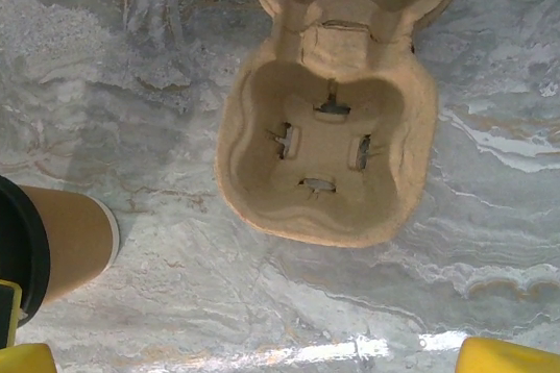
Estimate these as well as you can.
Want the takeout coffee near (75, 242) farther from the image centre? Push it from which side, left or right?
right
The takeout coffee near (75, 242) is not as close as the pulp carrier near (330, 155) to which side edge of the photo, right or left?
right
